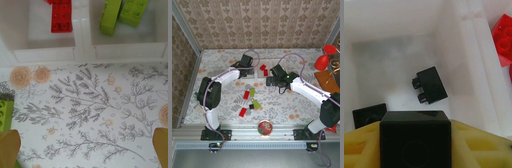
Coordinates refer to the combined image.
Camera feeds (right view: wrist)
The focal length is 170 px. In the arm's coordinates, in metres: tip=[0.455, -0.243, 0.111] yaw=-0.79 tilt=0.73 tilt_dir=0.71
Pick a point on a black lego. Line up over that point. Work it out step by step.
Black lego: pixel (415, 145)
Where the gripper would land: (415, 129)
Error right in the picture ≈ -0.001 m
Error up in the picture ≈ -0.006 m
Picture right, in the arm's axes = (cos(yaw), sin(yaw)) = (cos(-0.79), sin(-0.79)) = (0.704, -0.710)
Picture up, in the arm's axes = (-sin(yaw), cos(yaw)) = (0.710, 0.704)
Move = error right × picture right + error up × picture up = -0.001 × (0.704, -0.710) + (-0.006) × (0.710, 0.704) = (-0.005, -0.004) m
New position = tip + move = (0.455, -0.243) + (-0.005, -0.004) = (0.450, -0.247) m
Length of the move = √((-0.005)² + (-0.004)²) = 0.006 m
Lined up before the move (within 0.02 m)? 0.006 < 0.02, so yes
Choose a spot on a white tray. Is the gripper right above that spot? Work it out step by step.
White tray: pixel (467, 12)
Where the gripper would land: (415, 129)
Error right in the picture ≈ 0.039 m
Error up in the picture ≈ 0.081 m
Picture right, in the arm's axes = (cos(yaw), sin(yaw)) = (cos(-0.79), sin(-0.79)) = (0.704, -0.710)
Picture up, in the arm's axes = (-sin(yaw), cos(yaw)) = (0.710, 0.704)
Move = error right × picture right + error up × picture up = 0.039 × (0.704, -0.710) + 0.081 × (0.710, 0.704) = (0.085, 0.029) m
New position = tip + move = (0.455, -0.243) + (0.085, 0.029) = (0.540, -0.214) m
Length of the move = √(0.085² + 0.029²) = 0.090 m
Lined up (within 0.02 m)? 0.090 ≥ 0.02, so no
